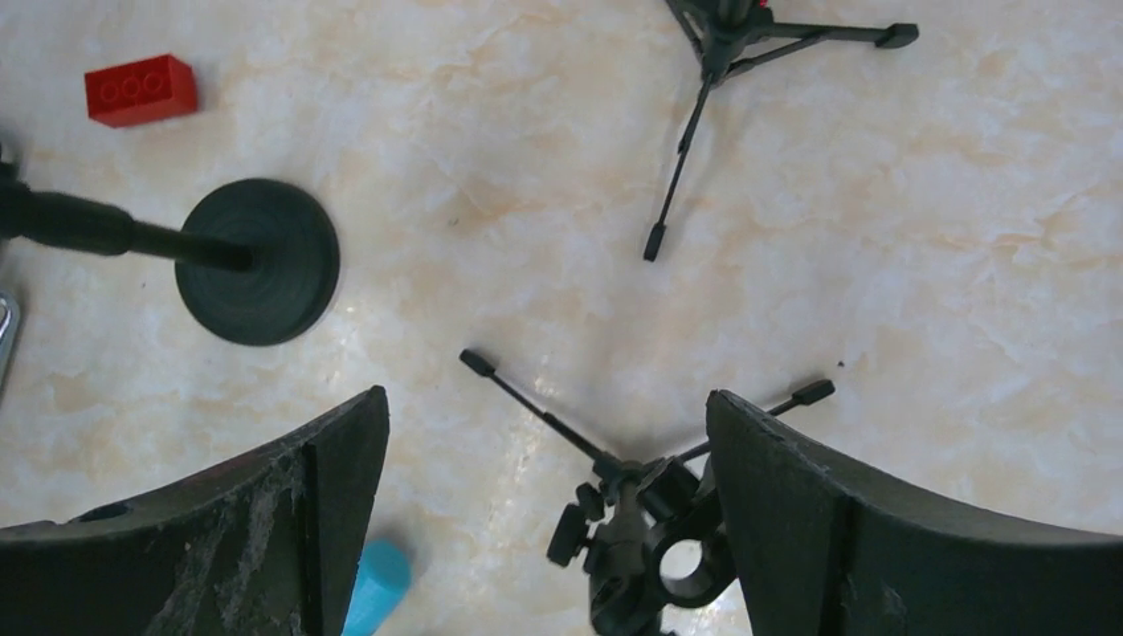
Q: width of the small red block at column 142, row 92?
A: 3.8 centimetres.
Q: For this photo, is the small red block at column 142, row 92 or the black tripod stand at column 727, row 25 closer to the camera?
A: The black tripod stand.
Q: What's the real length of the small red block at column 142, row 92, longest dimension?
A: 7.1 centimetres.
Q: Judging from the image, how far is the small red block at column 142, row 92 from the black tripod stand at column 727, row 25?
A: 37.1 centimetres.
